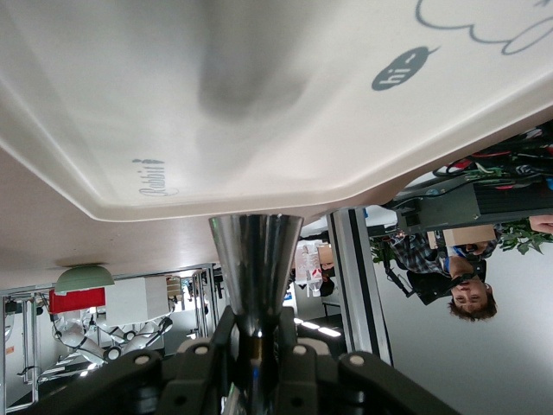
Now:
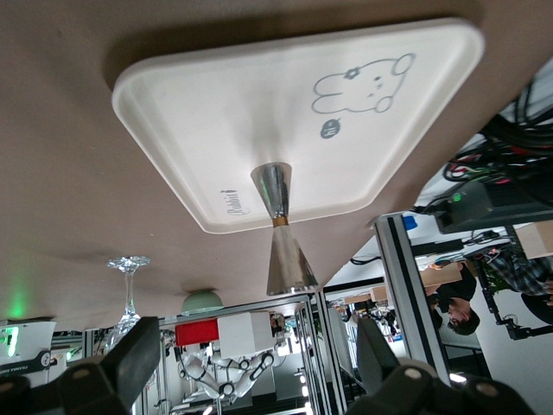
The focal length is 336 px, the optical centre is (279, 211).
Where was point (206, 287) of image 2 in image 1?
[92, 262]
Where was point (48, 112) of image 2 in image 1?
out of view
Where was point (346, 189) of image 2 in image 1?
[330, 176]
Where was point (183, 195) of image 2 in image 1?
[45, 164]
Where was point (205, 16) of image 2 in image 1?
out of view
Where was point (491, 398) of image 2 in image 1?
on the gripper
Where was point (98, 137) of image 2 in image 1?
out of view
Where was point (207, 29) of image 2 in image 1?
out of view
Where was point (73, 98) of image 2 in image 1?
out of view
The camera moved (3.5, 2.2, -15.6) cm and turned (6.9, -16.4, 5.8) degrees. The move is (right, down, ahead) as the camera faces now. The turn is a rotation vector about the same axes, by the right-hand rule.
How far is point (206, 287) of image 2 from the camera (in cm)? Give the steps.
Same point in image 1: (92, 262)
Lens distortion: small
With the camera's turn undone = (92, 262) rotated by (-6.9, 16.4, -5.8) degrees = (207, 310)
Shift in y = 310 − 287 = 23 px
Pixels from centre = 310 − 211 = 99 px
Depth = (focal length × move down − pixels from centre × move ahead) ÷ shift = (336 × 2.2 − 99 × (-15.6)) ÷ 23 = (739.2 − (-1544.4)) ÷ 23 = 2283.6 ÷ 23 = 99.3 cm
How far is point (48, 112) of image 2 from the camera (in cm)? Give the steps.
Same point in image 1: out of view, so can't triangulate
Depth by eye ≈ 20.2 cm
